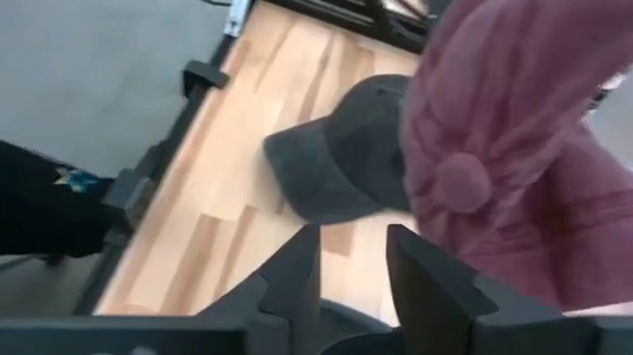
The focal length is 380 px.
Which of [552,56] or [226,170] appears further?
[226,170]

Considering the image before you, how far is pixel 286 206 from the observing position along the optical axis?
0.464 m

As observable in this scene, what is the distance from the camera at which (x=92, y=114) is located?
1.436m

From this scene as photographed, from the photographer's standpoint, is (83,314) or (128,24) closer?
(83,314)

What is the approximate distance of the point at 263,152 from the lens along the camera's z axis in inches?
19.46

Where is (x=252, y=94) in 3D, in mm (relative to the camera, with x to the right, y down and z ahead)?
(-91, -117, 539)

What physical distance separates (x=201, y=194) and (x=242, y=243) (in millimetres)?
77

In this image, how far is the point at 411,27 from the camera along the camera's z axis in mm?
686

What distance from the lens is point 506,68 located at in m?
0.098

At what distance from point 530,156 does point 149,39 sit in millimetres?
1884

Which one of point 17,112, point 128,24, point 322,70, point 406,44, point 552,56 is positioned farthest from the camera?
point 128,24

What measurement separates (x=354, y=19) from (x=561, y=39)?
623 millimetres

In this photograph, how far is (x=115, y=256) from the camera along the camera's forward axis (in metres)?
0.388

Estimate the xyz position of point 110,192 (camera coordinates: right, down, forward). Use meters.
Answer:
(-0.197, 0.015, 0.365)

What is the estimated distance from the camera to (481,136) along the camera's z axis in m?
0.105

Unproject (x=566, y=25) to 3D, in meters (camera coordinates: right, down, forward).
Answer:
(0.058, -0.035, 0.088)

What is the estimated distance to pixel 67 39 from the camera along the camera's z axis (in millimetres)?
1590

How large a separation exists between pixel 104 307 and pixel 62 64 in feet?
5.024

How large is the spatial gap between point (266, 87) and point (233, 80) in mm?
48

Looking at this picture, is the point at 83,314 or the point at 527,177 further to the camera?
the point at 83,314

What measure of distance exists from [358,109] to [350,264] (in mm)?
185

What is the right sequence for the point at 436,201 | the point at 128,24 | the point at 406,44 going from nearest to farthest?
the point at 436,201 < the point at 406,44 < the point at 128,24

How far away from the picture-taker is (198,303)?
1.263 feet
